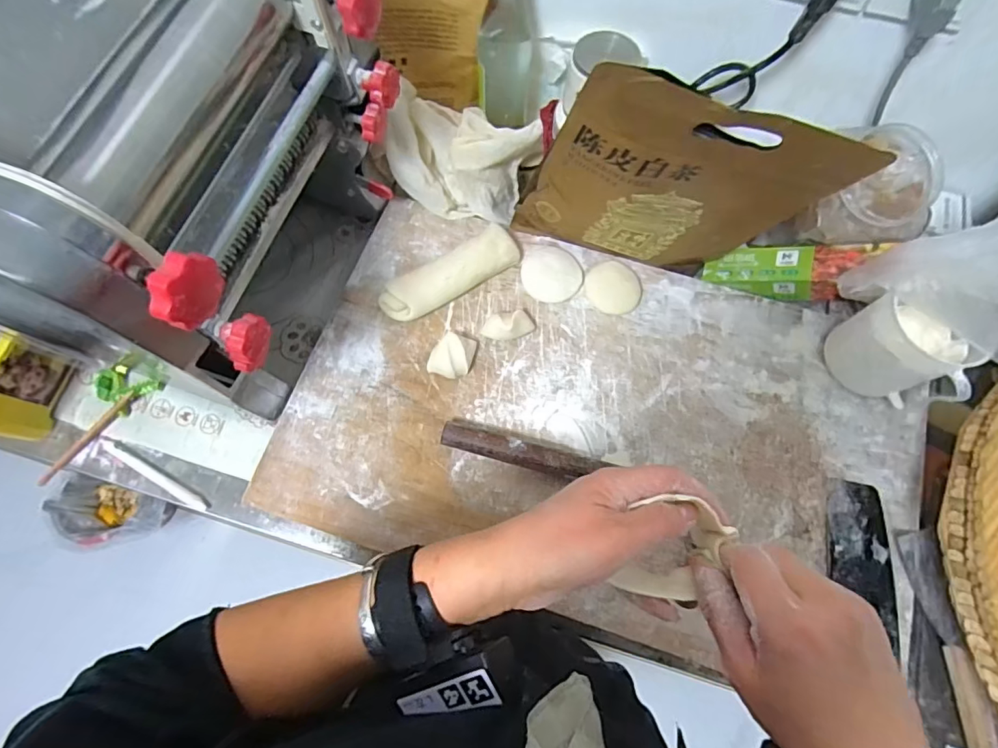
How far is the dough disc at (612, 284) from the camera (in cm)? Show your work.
Endpoints: (583, 287), (642, 287)
Actual size: about 6.6 cm
Size in the image = 642 - 583 = 59 px
Focal length: about 500 px
Depth = focal length * actual size / size in the image = 500 * 6.6 / 59 = 55.9 cm
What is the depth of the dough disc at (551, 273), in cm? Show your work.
Endpoints: (519, 274), (583, 274)
Actual size: about 7.4 cm
Size in the image = 583 - 519 = 64 px
Depth = focal length * actual size / size in the image = 500 * 7.4 / 64 = 57.8 cm
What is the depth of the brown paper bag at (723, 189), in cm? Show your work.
Endpoints: (591, 70), (879, 171)
Actual size: about 28.0 cm
Size in the image = sqrt((879 - 591)^2 + (171 - 70)^2) = 305 px
Depth = focal length * actual size / size in the image = 500 * 28.0 / 305 = 45.9 cm
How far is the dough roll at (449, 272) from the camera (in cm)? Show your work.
Endpoints: (383, 312), (514, 238)
Actual size: about 17.0 cm
Size in the image = sqrt((514 - 383)^2 + (312 - 238)^2) = 150 px
Depth = focal length * actual size / size in the image = 500 * 17.0 / 150 = 56.7 cm
